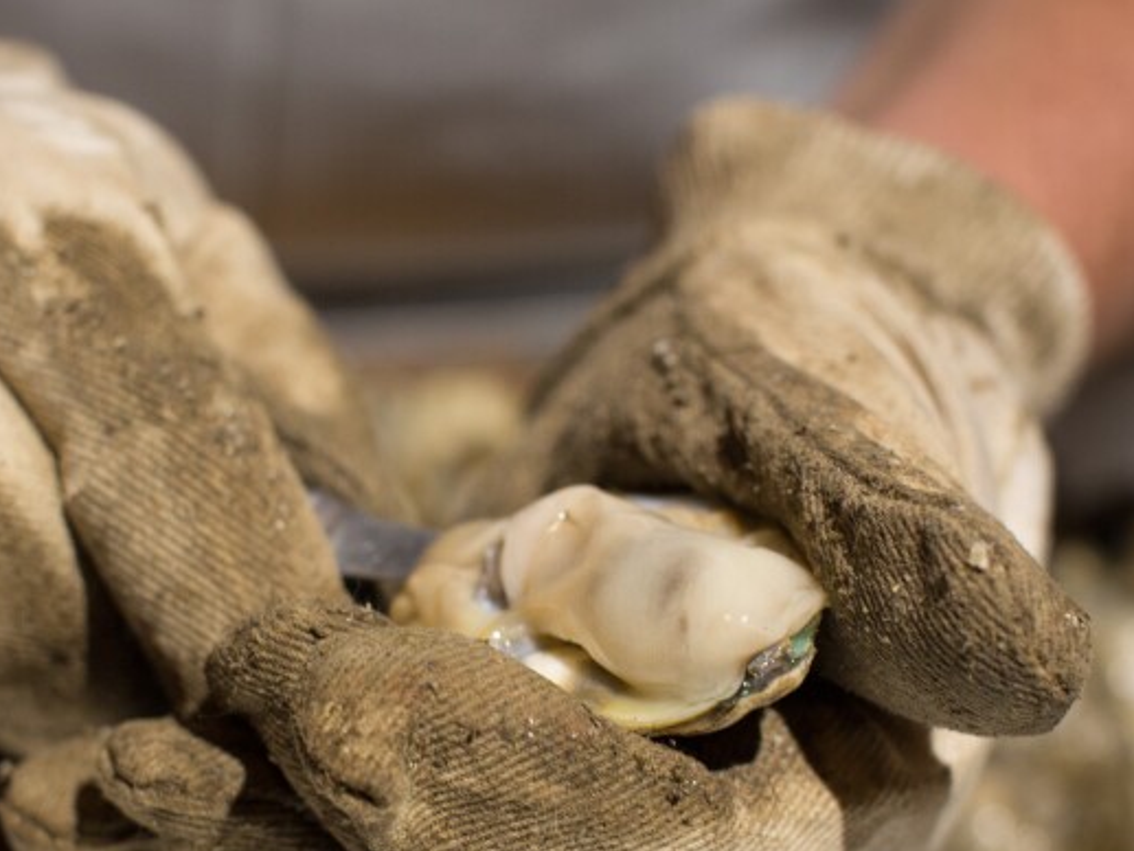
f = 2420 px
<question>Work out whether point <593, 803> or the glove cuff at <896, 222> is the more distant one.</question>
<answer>The glove cuff at <896, 222></answer>
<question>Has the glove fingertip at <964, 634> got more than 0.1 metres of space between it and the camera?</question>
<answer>Yep</answer>
